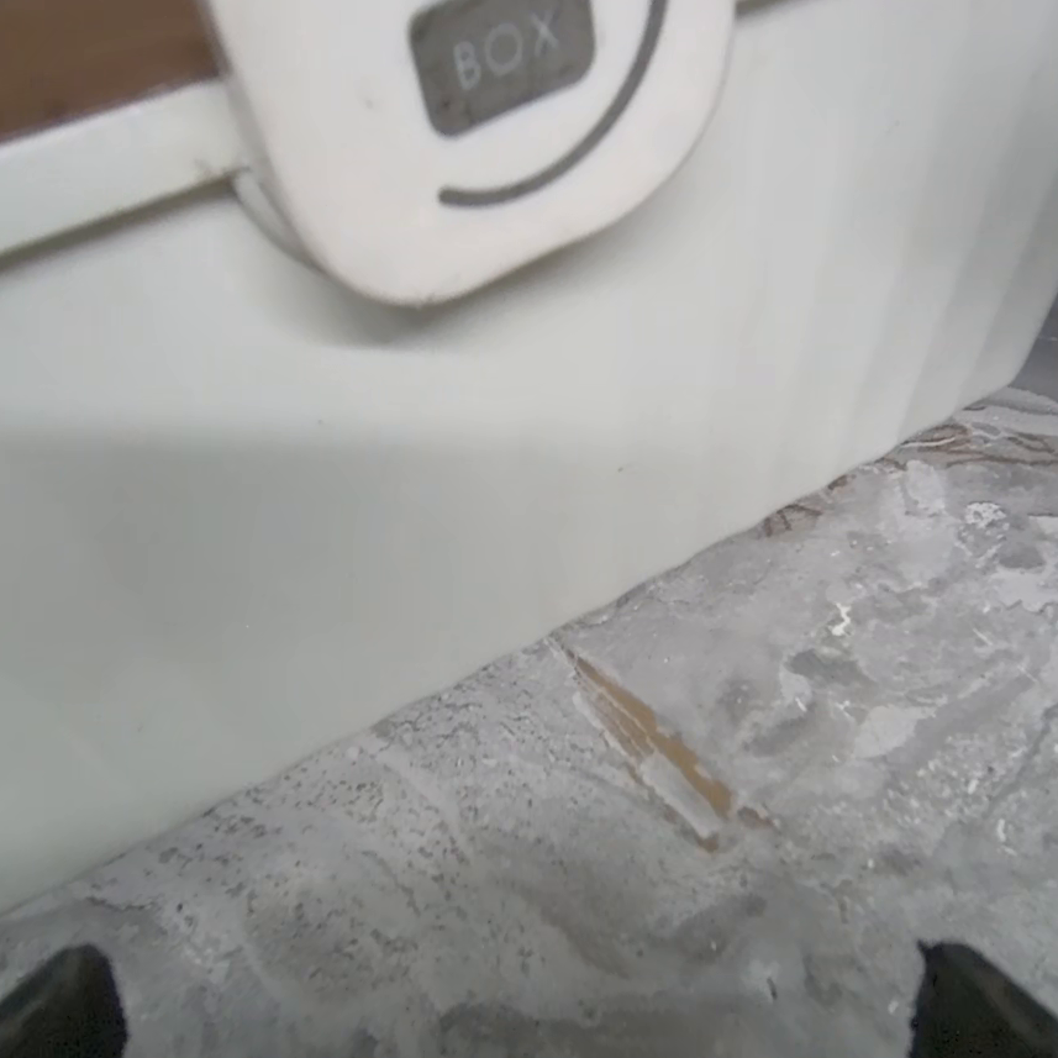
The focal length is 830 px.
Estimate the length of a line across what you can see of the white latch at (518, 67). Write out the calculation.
Real size ≈ 5.0 cm
Edges: (226, 67), (725, 67)
Apparent size = 725 − 226 = 499 px
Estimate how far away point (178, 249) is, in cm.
8.8
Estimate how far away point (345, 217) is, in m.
0.081
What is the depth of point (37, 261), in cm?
8.2
